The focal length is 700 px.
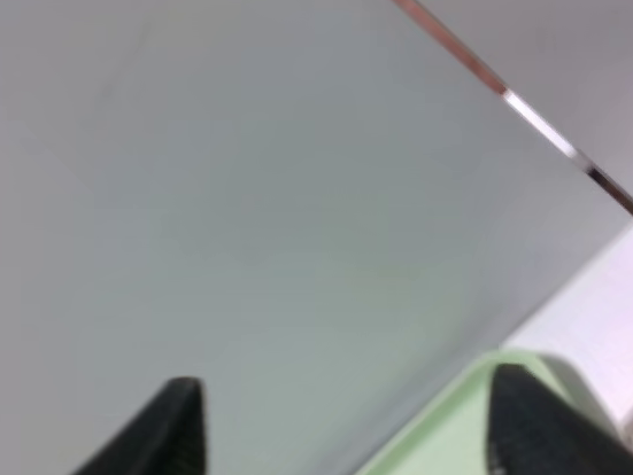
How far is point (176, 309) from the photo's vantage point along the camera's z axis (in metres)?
0.359

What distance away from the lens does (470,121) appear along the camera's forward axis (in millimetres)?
368

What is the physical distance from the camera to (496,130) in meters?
0.375

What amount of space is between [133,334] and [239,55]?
0.491ft

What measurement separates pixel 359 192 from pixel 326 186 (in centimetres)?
1.9

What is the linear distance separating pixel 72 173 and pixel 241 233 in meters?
0.085

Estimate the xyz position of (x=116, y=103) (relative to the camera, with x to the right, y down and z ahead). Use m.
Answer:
(-0.087, -0.058, 0.307)

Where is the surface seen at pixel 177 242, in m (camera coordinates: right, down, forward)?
(-0.068, 0.003, 0.344)

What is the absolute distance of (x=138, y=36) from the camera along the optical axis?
299 millimetres

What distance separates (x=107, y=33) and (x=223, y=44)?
0.161 feet

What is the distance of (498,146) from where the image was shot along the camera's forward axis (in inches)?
14.92

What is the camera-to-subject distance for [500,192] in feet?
1.288

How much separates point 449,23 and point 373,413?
236 mm

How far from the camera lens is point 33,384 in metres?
0.350

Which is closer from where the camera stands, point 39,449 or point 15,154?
point 15,154

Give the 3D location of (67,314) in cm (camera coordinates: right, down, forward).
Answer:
(-12.1, 3.8, 34.0)

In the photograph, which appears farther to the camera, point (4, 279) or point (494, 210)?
point (494, 210)

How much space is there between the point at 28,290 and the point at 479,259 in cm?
24.4

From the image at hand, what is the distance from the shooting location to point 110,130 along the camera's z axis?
0.311 m

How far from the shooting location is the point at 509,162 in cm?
38.5
